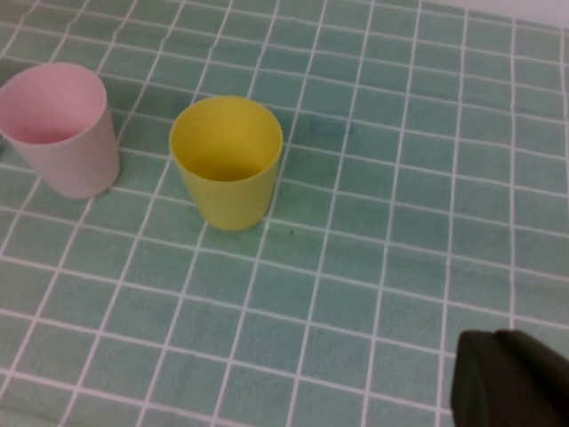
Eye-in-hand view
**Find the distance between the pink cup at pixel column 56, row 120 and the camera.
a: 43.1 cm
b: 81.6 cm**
a: 43.1 cm

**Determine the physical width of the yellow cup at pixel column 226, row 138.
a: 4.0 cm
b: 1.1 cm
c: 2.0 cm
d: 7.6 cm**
d: 7.6 cm

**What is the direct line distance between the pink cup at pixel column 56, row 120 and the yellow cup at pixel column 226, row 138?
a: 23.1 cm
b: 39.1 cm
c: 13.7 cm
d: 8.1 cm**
c: 13.7 cm

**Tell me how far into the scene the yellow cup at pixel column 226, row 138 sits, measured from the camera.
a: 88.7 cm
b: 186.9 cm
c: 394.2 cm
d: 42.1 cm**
d: 42.1 cm

